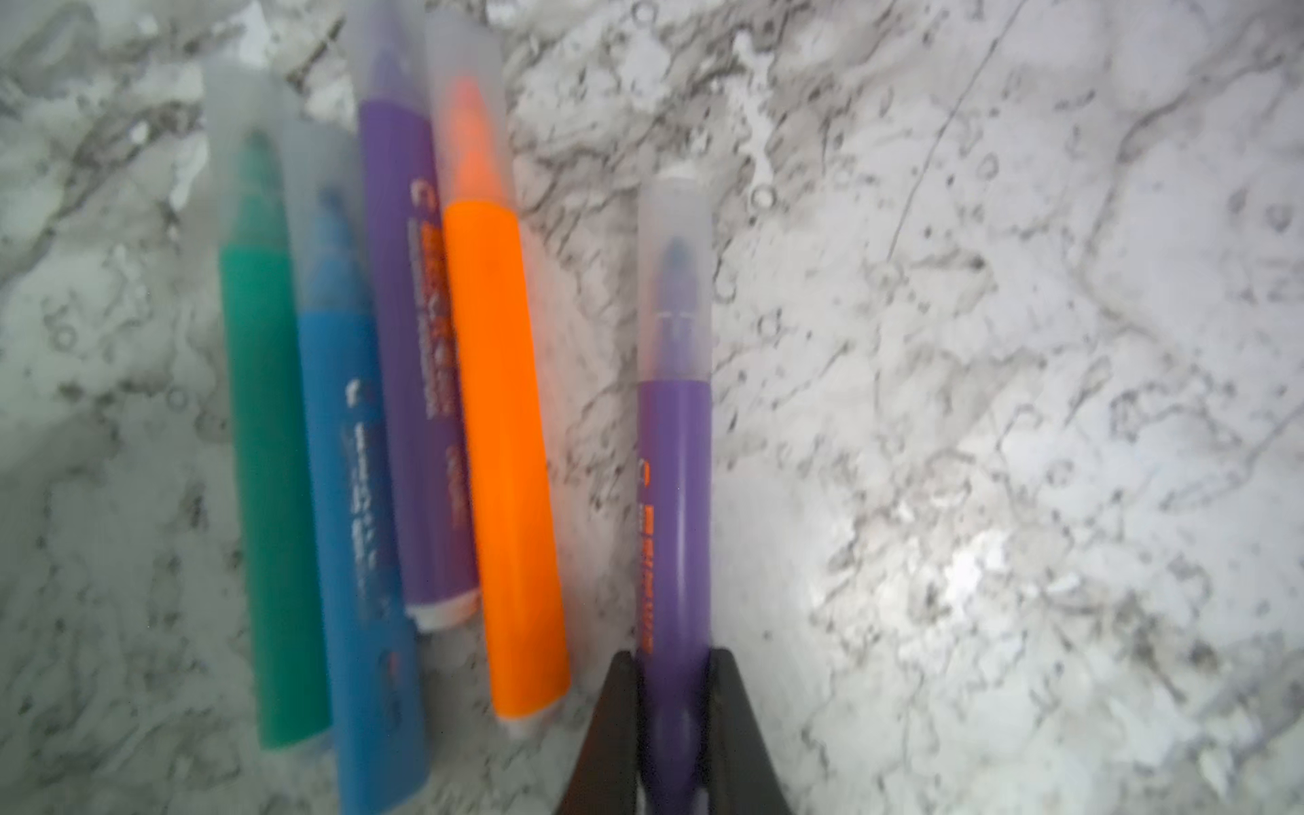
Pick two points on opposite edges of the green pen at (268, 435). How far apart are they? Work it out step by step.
Actual size ≈ 13.7 cm
Endpoints: (248, 69), (286, 747)
Apparent size = sqrt((286 - 248)^2 + (747 - 69)^2) = 679 px
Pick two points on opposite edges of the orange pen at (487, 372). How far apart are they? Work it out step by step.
Actual size ≈ 1.4 cm
Endpoints: (461, 375), (533, 367)
Apparent size = sqrt((533 - 461)^2 + (375 - 367)^2) = 72 px
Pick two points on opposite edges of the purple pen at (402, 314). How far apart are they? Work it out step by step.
Actual size ≈ 1.4 cm
Endpoints: (377, 317), (450, 309)
Apparent size = sqrt((450 - 377)^2 + (317 - 309)^2) = 73 px
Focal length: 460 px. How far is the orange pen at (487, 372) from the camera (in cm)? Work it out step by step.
Depth = focal length * actual size / apparent size = 460 * 1.4 / 72 = 8.9 cm
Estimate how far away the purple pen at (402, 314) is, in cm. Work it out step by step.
Depth = focal length * actual size / apparent size = 460 * 1.4 / 73 = 8.8 cm
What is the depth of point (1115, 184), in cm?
9.7
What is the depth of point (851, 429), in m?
0.10
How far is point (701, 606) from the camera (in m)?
0.09
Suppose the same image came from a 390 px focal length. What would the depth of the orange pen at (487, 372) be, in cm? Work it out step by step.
Depth = focal length * actual size / apparent size = 390 * 1.4 / 72 = 7.6 cm
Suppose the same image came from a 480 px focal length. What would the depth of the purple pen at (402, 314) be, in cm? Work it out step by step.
Depth = focal length * actual size / apparent size = 480 * 1.4 / 73 = 9.2 cm
